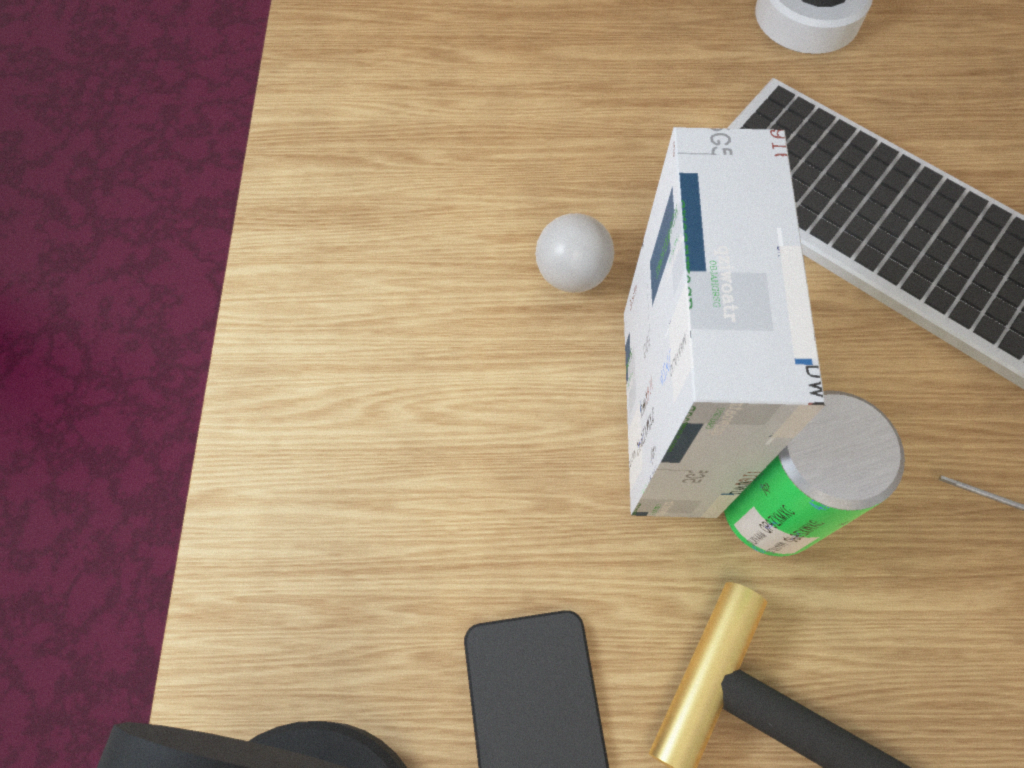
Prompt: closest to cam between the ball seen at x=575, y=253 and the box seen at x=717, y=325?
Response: box

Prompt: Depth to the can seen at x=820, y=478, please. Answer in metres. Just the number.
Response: 0.39

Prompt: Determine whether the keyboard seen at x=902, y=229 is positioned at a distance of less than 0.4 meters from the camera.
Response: no

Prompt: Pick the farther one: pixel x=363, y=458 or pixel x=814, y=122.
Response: pixel x=814, y=122

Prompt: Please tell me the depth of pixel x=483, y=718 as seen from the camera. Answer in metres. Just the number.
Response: 0.45

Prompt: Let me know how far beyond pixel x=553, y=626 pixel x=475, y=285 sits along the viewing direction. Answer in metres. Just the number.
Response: 0.11

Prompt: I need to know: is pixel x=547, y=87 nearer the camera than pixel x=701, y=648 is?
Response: no

